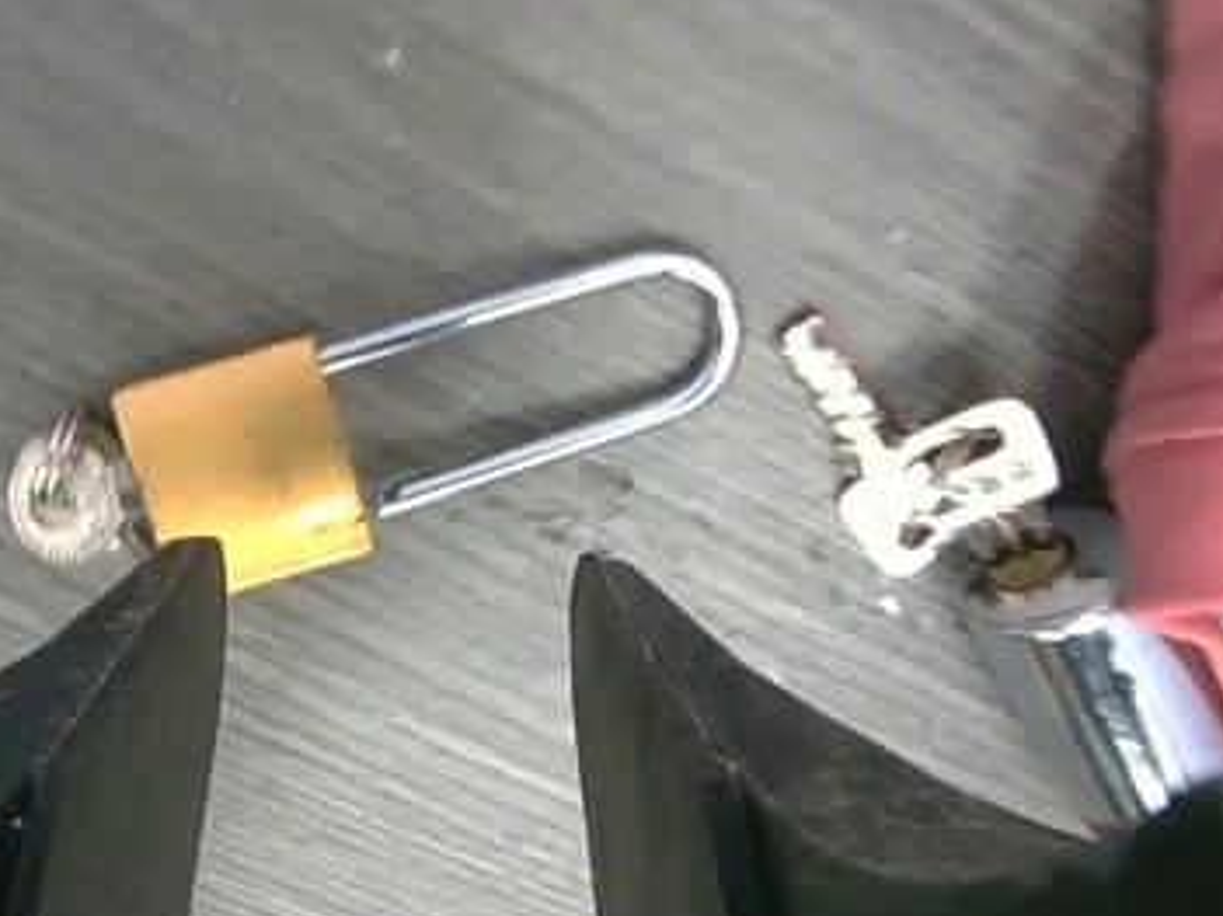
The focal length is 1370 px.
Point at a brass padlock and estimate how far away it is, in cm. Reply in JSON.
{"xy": [228, 447], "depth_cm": 16.6}
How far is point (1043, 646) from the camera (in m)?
0.17
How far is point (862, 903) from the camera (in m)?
0.05
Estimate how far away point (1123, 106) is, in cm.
17.5
